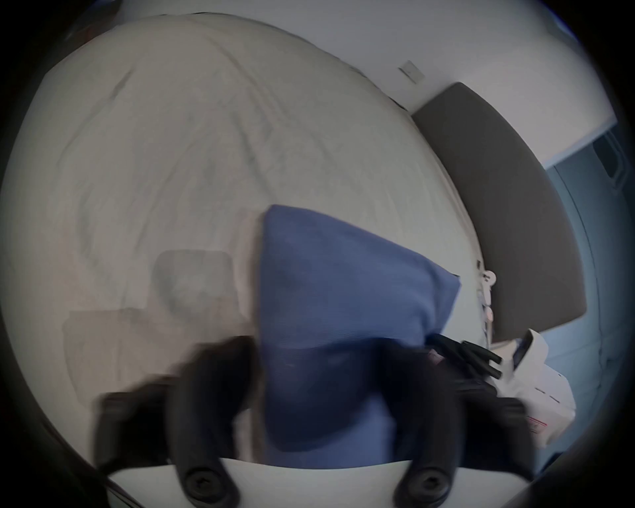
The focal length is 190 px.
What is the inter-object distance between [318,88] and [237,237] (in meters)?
0.371

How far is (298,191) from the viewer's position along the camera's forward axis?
16.1 cm

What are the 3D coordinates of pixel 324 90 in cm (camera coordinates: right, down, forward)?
(1.4, -34.6, 29.7)

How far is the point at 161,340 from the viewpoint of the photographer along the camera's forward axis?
0.073 m

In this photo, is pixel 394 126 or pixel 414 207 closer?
pixel 414 207

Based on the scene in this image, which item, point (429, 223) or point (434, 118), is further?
point (434, 118)

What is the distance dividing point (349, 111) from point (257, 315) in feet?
1.316

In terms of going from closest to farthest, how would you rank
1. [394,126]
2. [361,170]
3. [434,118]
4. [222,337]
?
[222,337] → [361,170] → [394,126] → [434,118]

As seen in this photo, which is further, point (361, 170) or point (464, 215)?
point (464, 215)

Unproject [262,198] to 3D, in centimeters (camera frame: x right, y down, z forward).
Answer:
(-4.3, -4.4, 13.9)

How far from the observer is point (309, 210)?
14.9cm

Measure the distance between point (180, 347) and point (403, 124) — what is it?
0.948 metres

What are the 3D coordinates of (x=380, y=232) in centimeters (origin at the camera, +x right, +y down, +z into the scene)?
(7.4, -2.7, 21.4)

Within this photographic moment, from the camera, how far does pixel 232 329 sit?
0.098m

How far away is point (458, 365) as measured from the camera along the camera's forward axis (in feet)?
0.479

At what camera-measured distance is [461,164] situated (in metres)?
0.716

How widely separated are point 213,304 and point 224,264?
0.026 metres

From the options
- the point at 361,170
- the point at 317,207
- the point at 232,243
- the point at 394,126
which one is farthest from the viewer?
the point at 394,126

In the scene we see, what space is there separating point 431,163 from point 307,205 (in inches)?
27.95

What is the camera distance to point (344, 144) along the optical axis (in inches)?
9.43

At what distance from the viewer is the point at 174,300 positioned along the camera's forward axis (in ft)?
0.279

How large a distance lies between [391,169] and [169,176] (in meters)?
0.338

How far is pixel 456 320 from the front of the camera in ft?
0.951
